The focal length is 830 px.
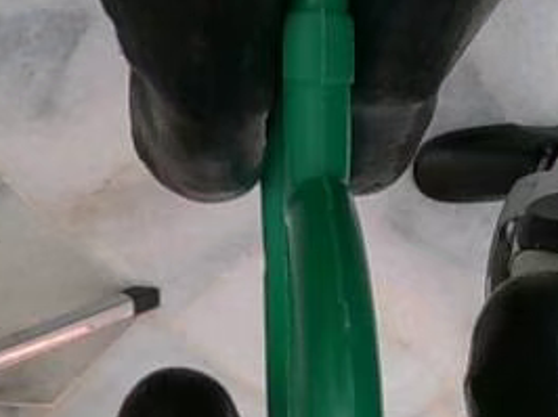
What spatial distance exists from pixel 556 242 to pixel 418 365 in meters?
0.442

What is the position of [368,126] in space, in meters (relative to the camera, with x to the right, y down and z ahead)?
(0.008, -0.008, 0.081)

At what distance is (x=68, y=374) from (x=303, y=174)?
80.7cm

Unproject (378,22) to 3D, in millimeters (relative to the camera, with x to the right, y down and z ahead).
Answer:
(8, -15, 71)

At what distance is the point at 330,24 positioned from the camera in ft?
0.223

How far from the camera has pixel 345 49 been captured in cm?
6.9

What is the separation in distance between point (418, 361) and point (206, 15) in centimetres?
77.3

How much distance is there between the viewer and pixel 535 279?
0.087m

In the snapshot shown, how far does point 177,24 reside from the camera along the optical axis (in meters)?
0.066

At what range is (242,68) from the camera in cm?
6.9

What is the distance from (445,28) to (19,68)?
719 millimetres

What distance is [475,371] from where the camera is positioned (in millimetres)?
87

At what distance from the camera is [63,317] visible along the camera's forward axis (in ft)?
2.427

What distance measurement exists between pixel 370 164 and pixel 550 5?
0.662 metres

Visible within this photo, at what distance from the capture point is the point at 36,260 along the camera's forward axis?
0.793 m

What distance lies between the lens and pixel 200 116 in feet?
0.248

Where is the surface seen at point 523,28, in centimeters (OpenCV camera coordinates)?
(19.8, -14.7, 70.1)
